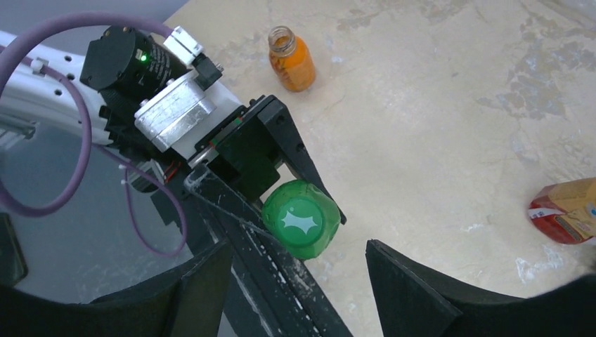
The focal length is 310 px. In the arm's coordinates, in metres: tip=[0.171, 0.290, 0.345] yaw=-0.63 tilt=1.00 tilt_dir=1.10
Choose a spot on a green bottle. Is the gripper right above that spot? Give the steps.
Green bottle: pixel (301, 212)
Where the gripper would land: (349, 249)
Offset right in the picture: about -0.004 m
Offset up in the picture: about 0.019 m
Picture right, in the arm's axes = (cos(yaw), sin(yaw)) = (cos(-0.63), sin(-0.63)) = (0.808, -0.589)
Picture up, in the arm's axes = (-sin(yaw), cos(yaw)) = (0.589, 0.808)
Move = offset right * picture right + offset up * picture up = -0.004 * (0.808, -0.589) + 0.019 * (0.589, 0.808) = (0.008, 0.018) m
Goal = tip + move = (0.171, 0.290) + (0.008, 0.018) = (0.179, 0.308) m
Distance to move = sqrt(0.008^2 + 0.018^2) = 0.01970 m
Lined up (within 0.02 m)? 0.01970 < 0.02, so yes
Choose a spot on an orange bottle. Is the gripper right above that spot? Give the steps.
Orange bottle: pixel (290, 59)
Where the gripper would land: (349, 249)
Offset right in the picture: about -0.068 m
Offset up in the picture: about 0.271 m
Picture right, in the arm's axes = (cos(yaw), sin(yaw)) = (cos(-0.63), sin(-0.63)) = (0.808, -0.589)
Picture up, in the arm's axes = (-sin(yaw), cos(yaw)) = (0.589, 0.808)
Move = offset right * picture right + offset up * picture up = -0.068 * (0.808, -0.589) + 0.271 * (0.589, 0.808) = (0.105, 0.259) m
Goal = tip + move = (0.171, 0.290) + (0.105, 0.259) = (0.276, 0.549) m
Distance to move = sqrt(0.105^2 + 0.259^2) = 0.279 m
Lined up (within 0.02 m)? 0.279 >= 0.02, so no
